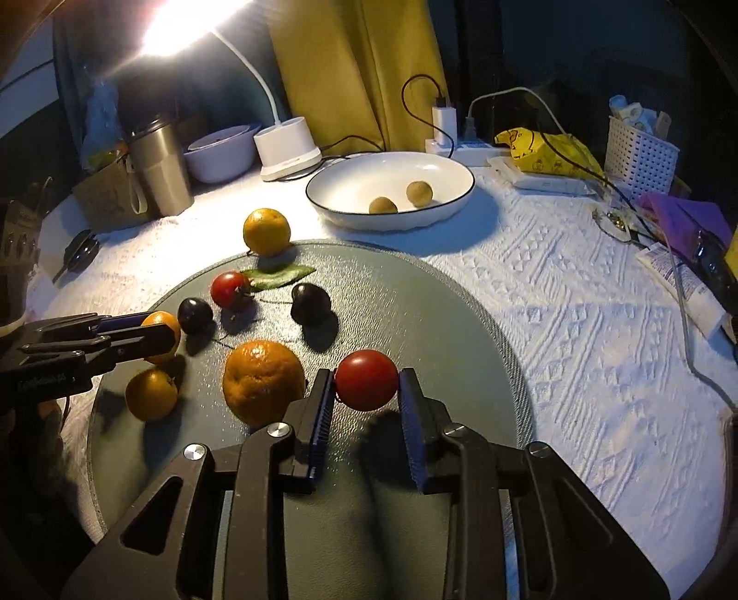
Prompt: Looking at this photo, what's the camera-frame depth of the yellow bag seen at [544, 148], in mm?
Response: Approximately 253 millimetres.

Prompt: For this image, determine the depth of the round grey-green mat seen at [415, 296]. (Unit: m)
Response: Looks like 0.191 metres.

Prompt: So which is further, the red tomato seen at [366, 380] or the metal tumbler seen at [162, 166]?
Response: The metal tumbler is the farther one.

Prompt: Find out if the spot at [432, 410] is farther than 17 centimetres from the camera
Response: No

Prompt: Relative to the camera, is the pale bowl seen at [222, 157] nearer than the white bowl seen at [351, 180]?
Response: No

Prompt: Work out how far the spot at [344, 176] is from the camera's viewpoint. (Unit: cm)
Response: Maybe 32.8 centimetres.

